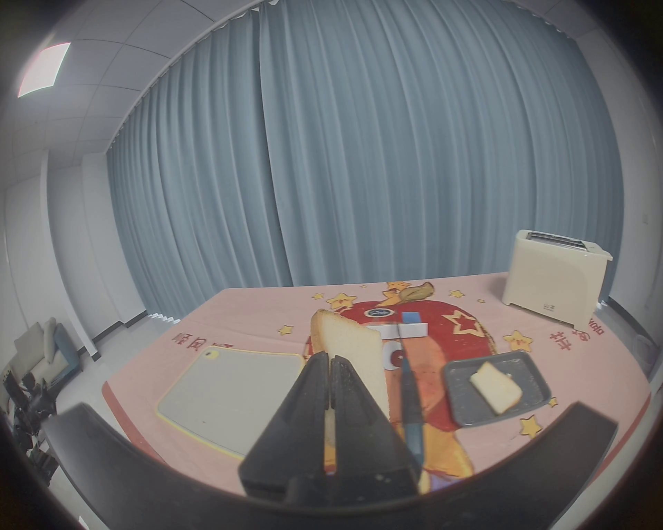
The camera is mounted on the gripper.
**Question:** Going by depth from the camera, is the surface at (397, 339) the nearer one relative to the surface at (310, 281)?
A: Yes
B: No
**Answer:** A

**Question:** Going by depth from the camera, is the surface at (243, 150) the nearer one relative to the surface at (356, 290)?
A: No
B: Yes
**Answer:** A

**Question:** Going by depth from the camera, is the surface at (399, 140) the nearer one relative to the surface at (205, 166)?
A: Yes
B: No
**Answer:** A

